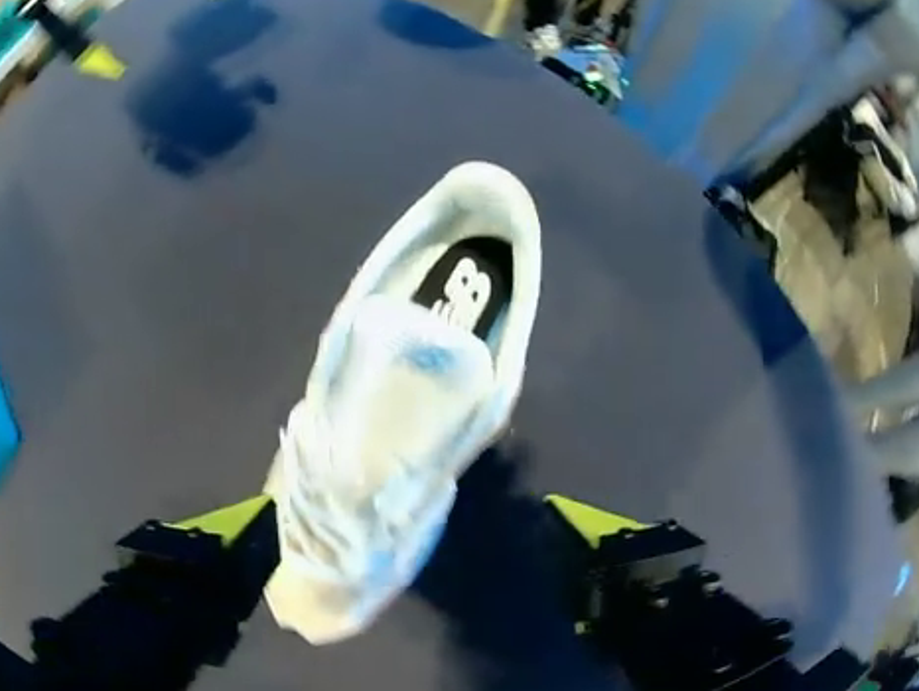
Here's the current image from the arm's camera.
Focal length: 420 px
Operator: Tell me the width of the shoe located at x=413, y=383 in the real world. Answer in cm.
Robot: About 8.2 cm.
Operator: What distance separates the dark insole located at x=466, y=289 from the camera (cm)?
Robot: About 24.3 cm.
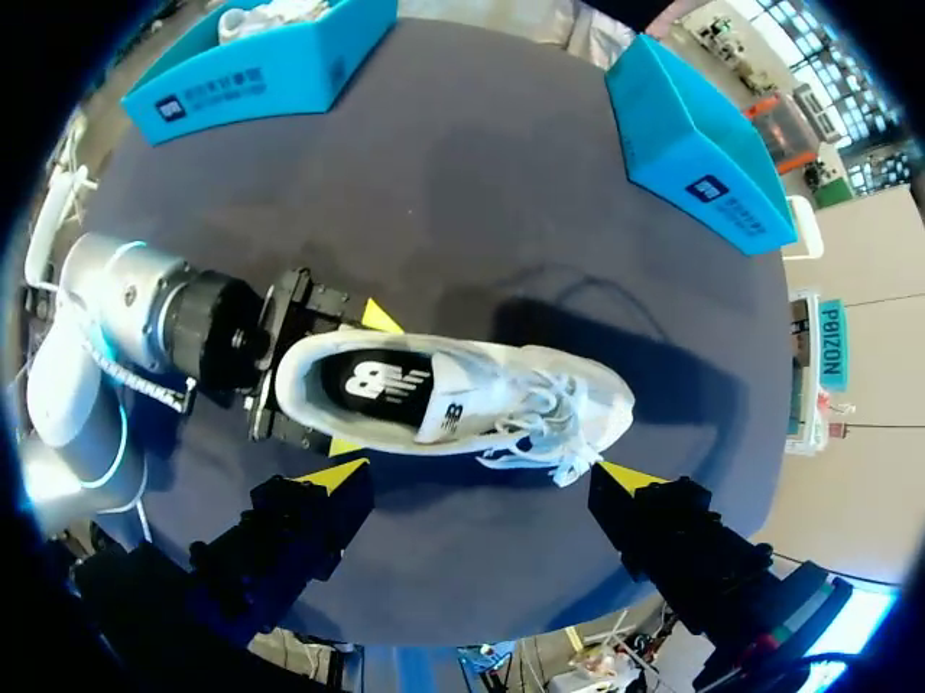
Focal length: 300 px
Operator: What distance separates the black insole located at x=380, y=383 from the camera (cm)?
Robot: About 21.6 cm.
